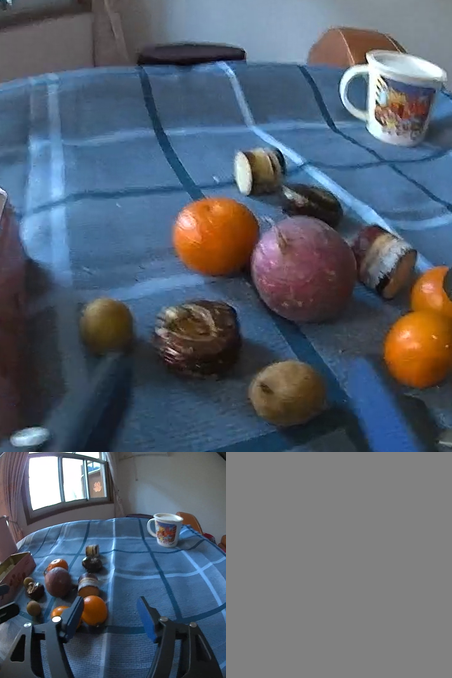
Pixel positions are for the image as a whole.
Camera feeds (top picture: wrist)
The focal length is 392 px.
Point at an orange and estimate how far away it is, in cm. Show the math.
Location: (215, 235)
Edges: (199, 273), (228, 198)
Size in the image = sqrt((228 - 199)^2 + (273 - 198)^2) = 80 px
Real size ≈ 4.4 cm
Distance from the camera = focal length * real size / size in the image = 392 * 4.4 / 80 = 21.6 cm
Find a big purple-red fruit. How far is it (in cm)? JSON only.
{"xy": [303, 269], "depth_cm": 16.9}
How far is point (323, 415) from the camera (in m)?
0.153
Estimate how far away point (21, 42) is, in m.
1.396
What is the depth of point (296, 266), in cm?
17.0
